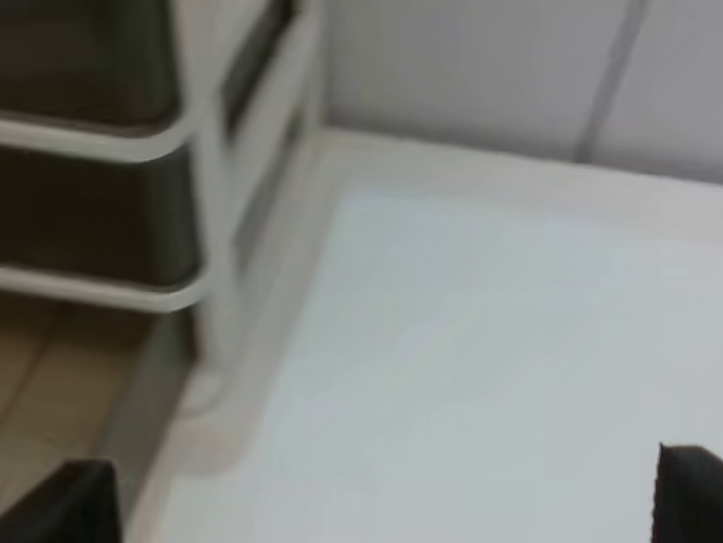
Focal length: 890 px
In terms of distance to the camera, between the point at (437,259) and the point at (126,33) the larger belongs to the point at (437,259).
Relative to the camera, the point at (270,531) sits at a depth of 40.6 cm.
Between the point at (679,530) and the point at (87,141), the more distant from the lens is the point at (87,141).
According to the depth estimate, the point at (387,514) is 41.4 cm from the camera.
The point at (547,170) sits 54.2 cm from the camera.
